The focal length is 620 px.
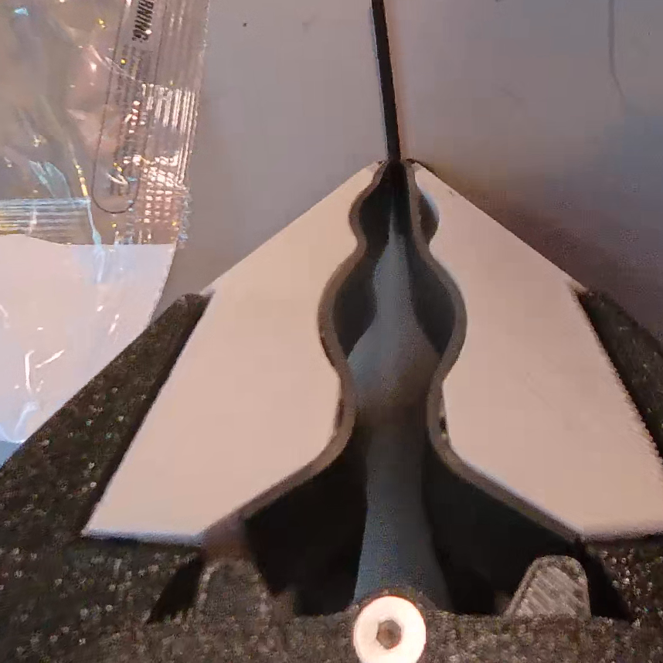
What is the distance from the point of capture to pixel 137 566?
0.068 metres

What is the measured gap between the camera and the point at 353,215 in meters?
0.116

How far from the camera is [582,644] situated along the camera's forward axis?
54 millimetres

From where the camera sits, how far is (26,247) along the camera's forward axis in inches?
6.06

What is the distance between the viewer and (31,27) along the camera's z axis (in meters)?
0.164

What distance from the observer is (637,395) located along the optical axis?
0.078 metres

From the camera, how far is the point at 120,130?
159 millimetres
